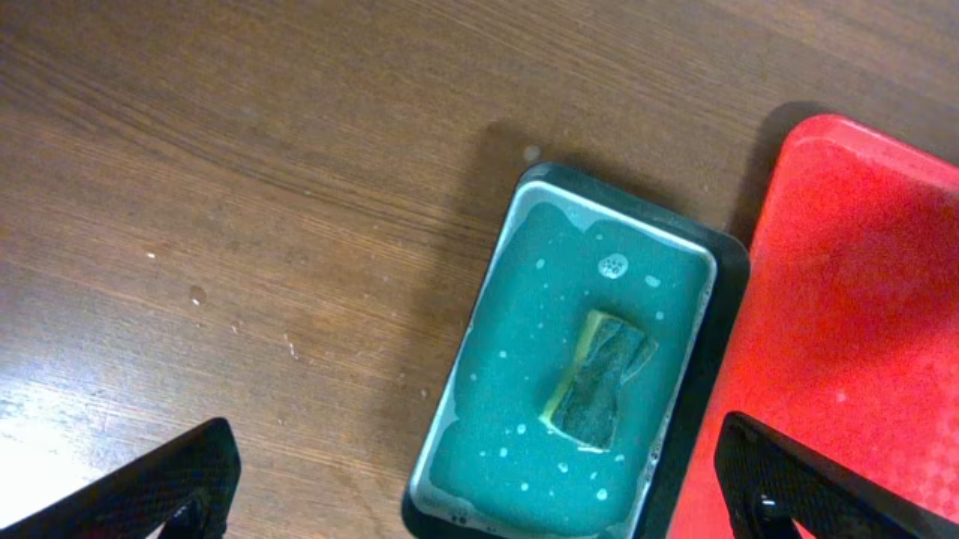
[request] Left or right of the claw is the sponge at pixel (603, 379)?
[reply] Right
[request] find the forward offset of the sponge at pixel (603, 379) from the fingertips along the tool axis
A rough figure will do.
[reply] 218 millimeters
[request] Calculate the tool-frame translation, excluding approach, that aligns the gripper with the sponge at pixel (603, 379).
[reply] 90 millimeters right, then 159 millimeters down
